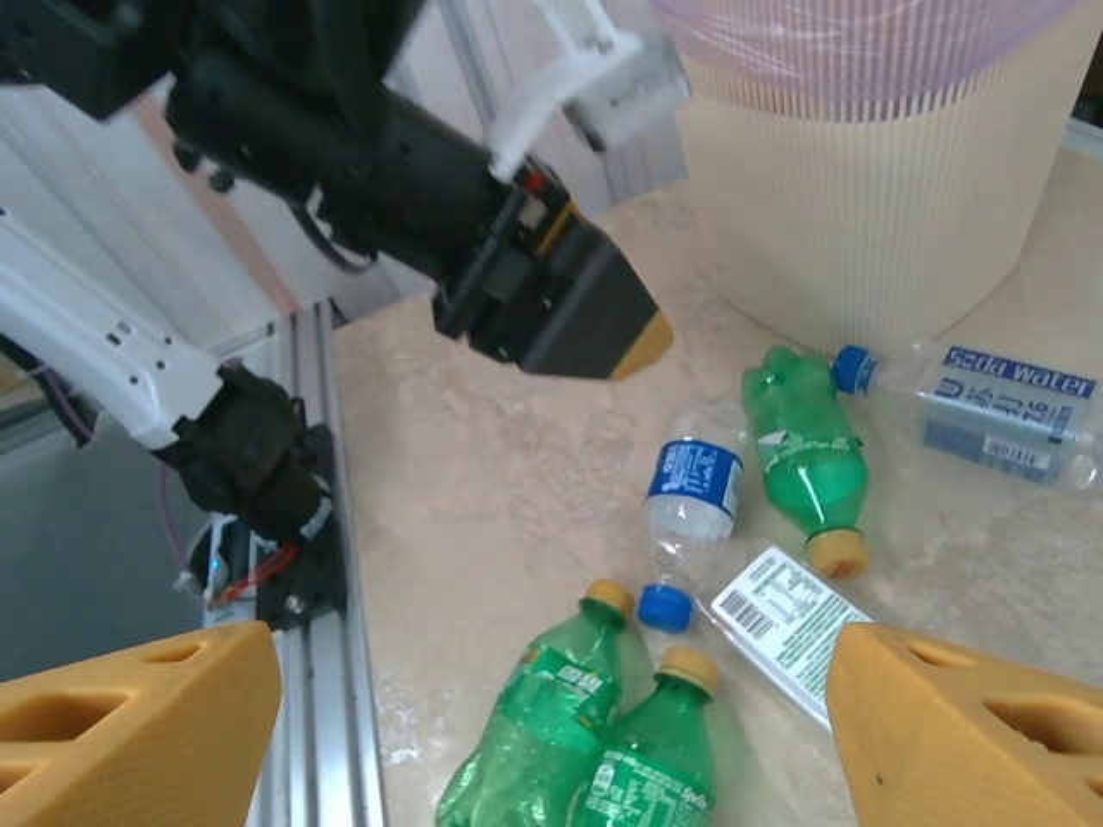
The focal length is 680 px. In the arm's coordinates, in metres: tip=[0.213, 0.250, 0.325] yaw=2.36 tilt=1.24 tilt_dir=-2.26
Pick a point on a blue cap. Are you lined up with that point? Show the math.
Blue cap: at (664, 610)
Spot straight below the gripper: below the picture
Offset right in the picture ≈ -0.006 m
Offset up in the picture ≈ 0.145 m
Picture right, in the arm's axes = (cos(yaw), sin(yaw)) = (cos(2.36), sin(2.36)) = (-0.710, 0.704)
Picture up, in the arm's axes = (-sin(yaw), cos(yaw)) = (-0.704, -0.710)
Move = offset right × picture right + offset up × picture up = -0.006 × (-0.710, 0.704) + 0.145 × (-0.704, -0.710) = (-0.098, -0.107) m
New position = tip + move = (0.213, 0.250) + (-0.098, -0.107) = (0.115, 0.143) m
Distance to move = √((-0.098)² + (-0.107)²) = 0.145 m
Lined up (within 0.02 m)? 0.145 ≥ 0.02, so no
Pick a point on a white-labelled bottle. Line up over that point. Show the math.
White-labelled bottle: at (1024, 421)
Spot straight below the gripper: below the picture
Offset right in the picture ≈ 0.209 m
Offset up in the picture ≈ 0.219 m
Picture right, in the arm's axes = (cos(yaw), sin(yaw)) = (cos(2.36), sin(2.36)) = (-0.710, 0.704)
Picture up, in the arm's axes = (-sin(yaw), cos(yaw)) = (-0.704, -0.710)
Move = offset right × picture right + offset up × picture up = 0.209 × (-0.710, 0.704) + 0.219 × (-0.704, -0.710) = (-0.303, -0.008) m
New position = tip + move = (0.213, 0.250) + (-0.303, -0.008) = (-0.090, 0.242) m
Distance to move = √((-0.303)² + (-0.008)²) = 0.303 m
Already lined up (within 0.02 m)? 0.303 ≥ 0.02, so no
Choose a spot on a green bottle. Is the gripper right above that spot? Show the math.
Green bottle: at (805, 443)
Spot straight below the gripper: below the picture
Offset right in the picture ≈ 0.092 m
Offset up in the picture ≈ 0.225 m
Picture right, in the arm's axes = (cos(yaw), sin(yaw)) = (cos(2.36), sin(2.36)) = (-0.710, 0.704)
Picture up, in the arm's axes = (-sin(yaw), cos(yaw)) = (-0.704, -0.710)
Move = offset right × picture right + offset up × picture up = 0.092 × (-0.710, 0.704) + 0.225 × (-0.704, -0.710) = (-0.224, -0.095) m
New position = tip + move = (0.213, 0.250) + (-0.224, -0.095) = (-0.011, 0.155) m
Distance to move = √((-0.224)² + (-0.095)²) = 0.243 m
Lined up (within 0.02 m)? 0.243 ≥ 0.02, so no
